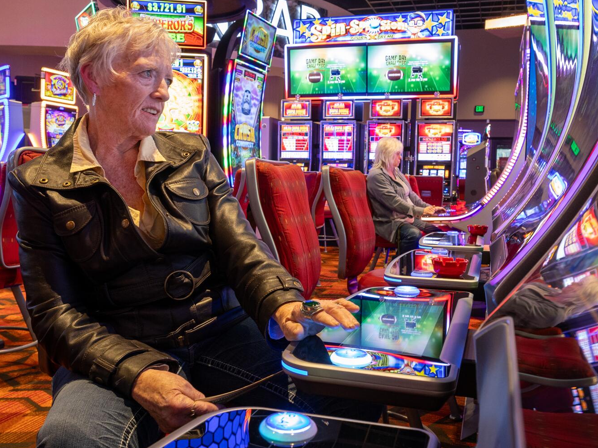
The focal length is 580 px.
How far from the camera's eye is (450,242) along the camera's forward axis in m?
2.09

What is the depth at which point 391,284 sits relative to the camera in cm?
151

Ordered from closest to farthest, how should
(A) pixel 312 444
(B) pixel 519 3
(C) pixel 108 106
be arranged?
(A) pixel 312 444, (C) pixel 108 106, (B) pixel 519 3

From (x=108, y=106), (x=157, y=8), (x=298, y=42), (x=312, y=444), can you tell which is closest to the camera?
(x=312, y=444)

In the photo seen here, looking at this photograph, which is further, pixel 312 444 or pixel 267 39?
pixel 267 39

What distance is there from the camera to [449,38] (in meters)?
7.46

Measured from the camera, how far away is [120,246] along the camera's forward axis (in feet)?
3.79

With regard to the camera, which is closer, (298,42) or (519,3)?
(298,42)

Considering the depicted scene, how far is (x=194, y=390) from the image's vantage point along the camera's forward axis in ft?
3.24

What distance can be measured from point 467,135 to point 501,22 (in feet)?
8.35

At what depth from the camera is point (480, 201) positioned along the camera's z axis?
3915 millimetres

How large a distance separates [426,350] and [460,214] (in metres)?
2.96

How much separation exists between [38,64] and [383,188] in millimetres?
8575

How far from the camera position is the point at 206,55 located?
5.06 metres

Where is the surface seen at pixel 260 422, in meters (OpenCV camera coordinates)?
(-0.04, 0.21, 0.61)

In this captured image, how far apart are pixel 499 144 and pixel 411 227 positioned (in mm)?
9828

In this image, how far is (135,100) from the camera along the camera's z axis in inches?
49.4

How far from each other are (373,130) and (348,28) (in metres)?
1.51

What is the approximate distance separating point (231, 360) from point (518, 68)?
1269cm

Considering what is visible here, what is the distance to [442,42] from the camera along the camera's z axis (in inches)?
294

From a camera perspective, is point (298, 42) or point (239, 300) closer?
point (239, 300)

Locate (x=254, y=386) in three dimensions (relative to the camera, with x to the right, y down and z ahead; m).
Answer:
(-0.08, 0.28, 1.02)

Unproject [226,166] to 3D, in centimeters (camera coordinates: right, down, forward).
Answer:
(-65, -52, 519)
